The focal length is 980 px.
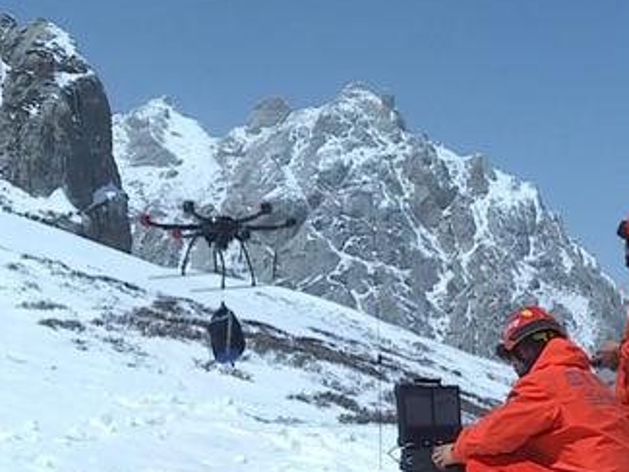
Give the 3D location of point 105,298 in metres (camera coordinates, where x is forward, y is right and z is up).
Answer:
(31.10, -6.50, -1.98)

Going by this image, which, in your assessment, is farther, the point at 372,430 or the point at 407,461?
the point at 372,430

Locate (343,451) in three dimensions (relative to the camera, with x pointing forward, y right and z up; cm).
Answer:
(1175, 35, -261)

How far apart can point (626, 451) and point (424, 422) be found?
201 centimetres

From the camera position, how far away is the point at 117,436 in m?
10.8

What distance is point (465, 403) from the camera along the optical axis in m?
28.5

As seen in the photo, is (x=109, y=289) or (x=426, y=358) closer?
(x=109, y=289)

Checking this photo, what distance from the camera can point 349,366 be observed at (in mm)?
29168

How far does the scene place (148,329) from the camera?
81.2 feet

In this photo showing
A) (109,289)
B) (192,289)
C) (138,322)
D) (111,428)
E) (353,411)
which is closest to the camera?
(111,428)

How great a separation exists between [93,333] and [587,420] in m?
16.9

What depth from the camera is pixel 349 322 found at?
50.9 meters

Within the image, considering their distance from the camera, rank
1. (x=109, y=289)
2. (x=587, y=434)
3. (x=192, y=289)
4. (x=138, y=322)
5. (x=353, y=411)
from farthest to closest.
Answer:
(x=192, y=289)
(x=109, y=289)
(x=138, y=322)
(x=353, y=411)
(x=587, y=434)

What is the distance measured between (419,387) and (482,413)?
19.2 m

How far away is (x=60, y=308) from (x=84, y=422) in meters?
14.5

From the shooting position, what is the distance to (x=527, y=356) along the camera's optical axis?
7.39 m

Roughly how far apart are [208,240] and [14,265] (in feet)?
25.9

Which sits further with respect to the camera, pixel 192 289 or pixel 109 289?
pixel 192 289

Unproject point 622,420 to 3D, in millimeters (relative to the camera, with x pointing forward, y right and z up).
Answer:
(6805, 2194, -1318)

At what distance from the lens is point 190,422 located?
12741 mm

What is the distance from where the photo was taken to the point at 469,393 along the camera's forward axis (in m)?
36.0

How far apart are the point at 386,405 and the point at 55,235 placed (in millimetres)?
32984

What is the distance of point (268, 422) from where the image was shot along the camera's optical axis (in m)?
14.0
